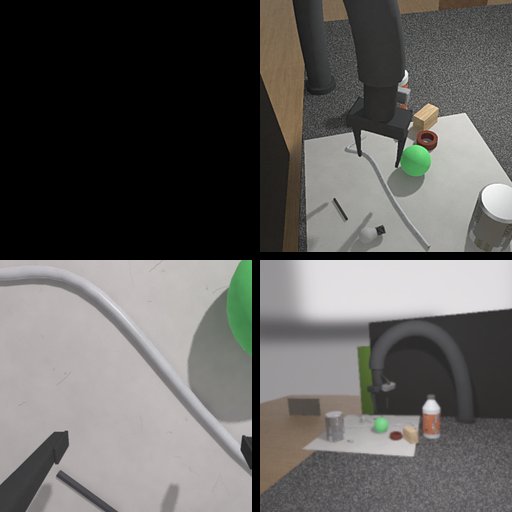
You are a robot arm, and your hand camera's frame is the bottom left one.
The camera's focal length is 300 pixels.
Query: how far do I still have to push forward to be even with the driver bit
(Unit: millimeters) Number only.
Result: 71
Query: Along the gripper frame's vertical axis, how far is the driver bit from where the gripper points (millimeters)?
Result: 80 down
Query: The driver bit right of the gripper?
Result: no
